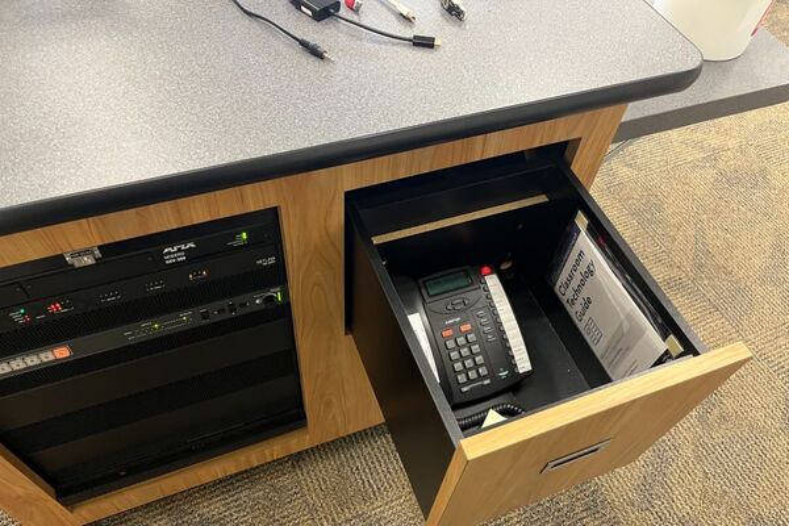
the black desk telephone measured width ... 0.7 feet.
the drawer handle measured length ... 0.3 feet.
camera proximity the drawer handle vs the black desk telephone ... The drawer handle.
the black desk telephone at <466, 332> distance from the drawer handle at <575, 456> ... 1.0 feet.
